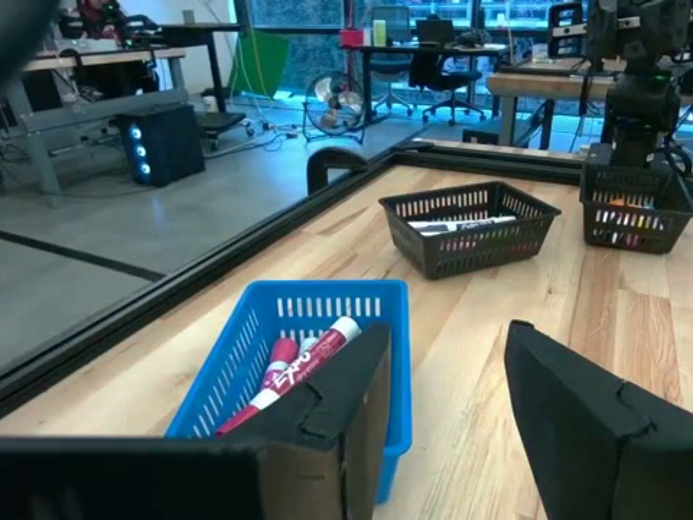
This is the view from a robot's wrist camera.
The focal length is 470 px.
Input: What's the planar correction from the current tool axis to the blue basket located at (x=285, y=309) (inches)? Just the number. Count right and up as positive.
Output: -3.9, -3.5
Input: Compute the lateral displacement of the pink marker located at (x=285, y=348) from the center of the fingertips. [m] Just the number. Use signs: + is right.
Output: -0.097
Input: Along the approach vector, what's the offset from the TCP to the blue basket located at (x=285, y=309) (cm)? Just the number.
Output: 20.5
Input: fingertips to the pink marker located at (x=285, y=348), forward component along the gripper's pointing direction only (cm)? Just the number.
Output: 18.8
